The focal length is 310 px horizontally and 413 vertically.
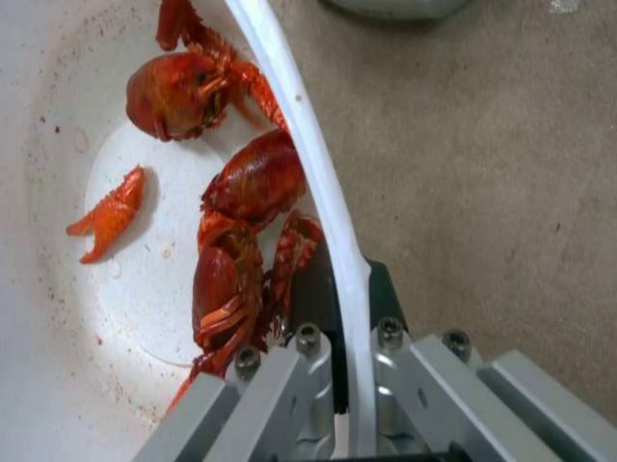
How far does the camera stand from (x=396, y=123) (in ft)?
2.35

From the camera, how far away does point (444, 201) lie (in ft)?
2.25

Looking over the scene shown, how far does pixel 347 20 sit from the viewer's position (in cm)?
73.5

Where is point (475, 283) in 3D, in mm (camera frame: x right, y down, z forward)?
(359, 83, 671)

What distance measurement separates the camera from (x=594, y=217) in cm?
60.3

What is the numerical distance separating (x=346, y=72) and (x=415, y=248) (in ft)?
1.15

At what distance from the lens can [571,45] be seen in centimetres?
59.6

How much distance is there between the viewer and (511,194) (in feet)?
2.12

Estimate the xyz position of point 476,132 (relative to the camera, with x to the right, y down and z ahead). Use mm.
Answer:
(357, -160, 664)

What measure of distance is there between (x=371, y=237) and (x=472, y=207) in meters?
0.22

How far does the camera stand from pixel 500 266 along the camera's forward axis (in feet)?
2.15

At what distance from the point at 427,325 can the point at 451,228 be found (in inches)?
6.71

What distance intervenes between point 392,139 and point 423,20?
199 mm

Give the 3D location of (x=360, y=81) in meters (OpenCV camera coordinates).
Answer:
(0.123, -0.266, 0.735)

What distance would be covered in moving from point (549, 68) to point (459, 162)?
0.21 meters

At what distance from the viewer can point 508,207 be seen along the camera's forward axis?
0.65 meters

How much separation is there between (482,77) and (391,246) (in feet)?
1.07

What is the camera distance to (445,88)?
2.224 feet
